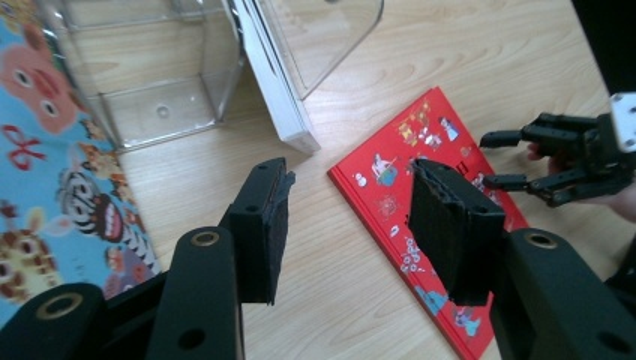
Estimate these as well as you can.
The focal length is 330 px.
1. How far is the cartoon cover seen at [45, 150] from the holder seen at [150, 74] (millimeters)?
117 millimetres.
2. How far is the spot at pixel [617, 240] from the spot at pixel [90, 144] (millimeters)?
651 millimetres.
3. How far is the spot at pixel [446, 120] from the spot at pixel [570, 45] (millimeters)?
329 millimetres.
4. How far is the spot at pixel [17, 230] from the spot at pixel [284, 261] (millimeters)?
179 millimetres.
